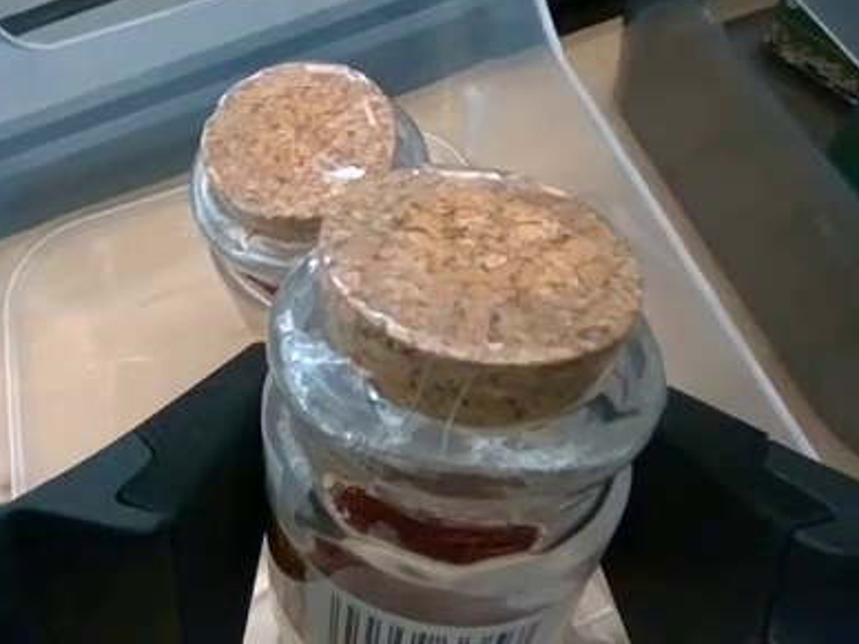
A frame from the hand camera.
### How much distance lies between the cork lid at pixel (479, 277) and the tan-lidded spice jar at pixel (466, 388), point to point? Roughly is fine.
1 centimetre.

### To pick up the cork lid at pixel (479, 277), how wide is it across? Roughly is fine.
3 centimetres.

